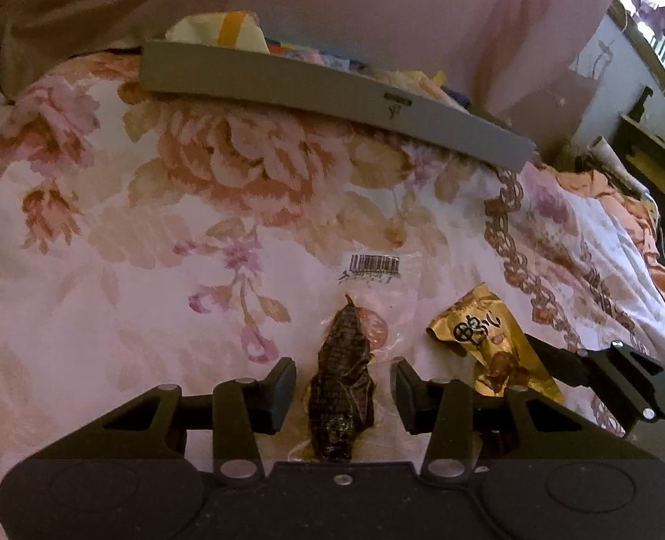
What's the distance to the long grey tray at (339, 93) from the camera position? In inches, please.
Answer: 8.9 inches
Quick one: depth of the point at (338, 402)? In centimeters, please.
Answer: 13.3 centimeters
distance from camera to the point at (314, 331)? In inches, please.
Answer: 7.6 inches
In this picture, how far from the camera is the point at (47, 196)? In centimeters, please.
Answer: 16.5 centimeters
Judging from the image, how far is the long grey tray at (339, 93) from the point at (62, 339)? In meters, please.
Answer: 0.224 meters
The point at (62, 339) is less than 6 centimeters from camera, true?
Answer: no
